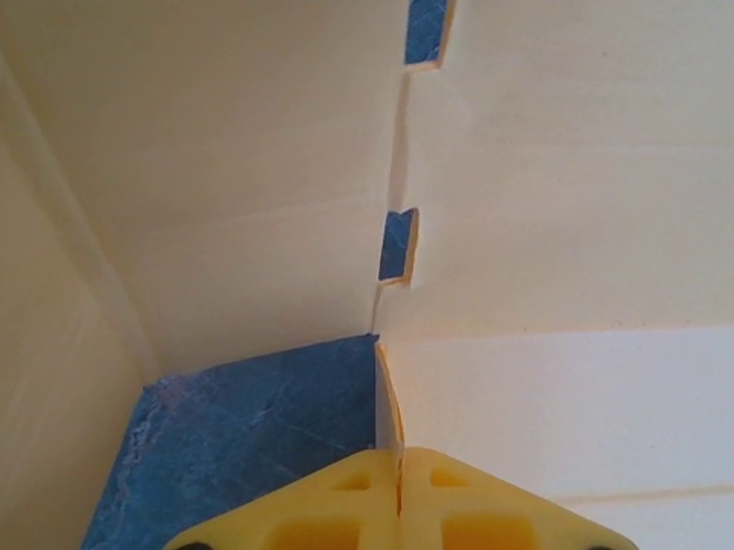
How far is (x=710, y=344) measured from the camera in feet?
0.47

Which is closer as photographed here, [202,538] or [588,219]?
[202,538]

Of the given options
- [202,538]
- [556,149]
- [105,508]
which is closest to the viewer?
[202,538]

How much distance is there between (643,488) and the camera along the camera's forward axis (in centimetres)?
13.6

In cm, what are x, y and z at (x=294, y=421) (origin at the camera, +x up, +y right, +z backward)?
(-3.3, -1.7, -13.8)

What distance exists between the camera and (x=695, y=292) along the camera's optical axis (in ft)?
0.43

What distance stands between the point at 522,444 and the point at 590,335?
1.22 inches

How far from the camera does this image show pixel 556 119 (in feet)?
0.28

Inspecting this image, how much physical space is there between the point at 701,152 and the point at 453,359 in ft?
0.23

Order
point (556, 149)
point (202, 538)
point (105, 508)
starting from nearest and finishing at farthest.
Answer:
1. point (202, 538)
2. point (556, 149)
3. point (105, 508)

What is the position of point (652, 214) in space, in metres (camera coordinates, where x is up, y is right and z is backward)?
(0.011, 0.052, -0.106)

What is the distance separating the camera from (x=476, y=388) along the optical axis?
139 mm

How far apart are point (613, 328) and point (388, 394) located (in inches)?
2.24

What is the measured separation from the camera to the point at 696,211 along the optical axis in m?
0.11

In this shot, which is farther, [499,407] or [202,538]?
[499,407]

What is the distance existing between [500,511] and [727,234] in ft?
0.25

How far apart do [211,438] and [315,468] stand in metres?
0.02

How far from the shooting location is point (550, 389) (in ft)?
0.46

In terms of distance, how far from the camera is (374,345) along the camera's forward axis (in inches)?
5.66

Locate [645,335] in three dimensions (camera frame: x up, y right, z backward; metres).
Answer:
(-0.015, 0.068, -0.143)

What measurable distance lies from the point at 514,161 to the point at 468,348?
0.06m

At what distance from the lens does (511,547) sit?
72mm
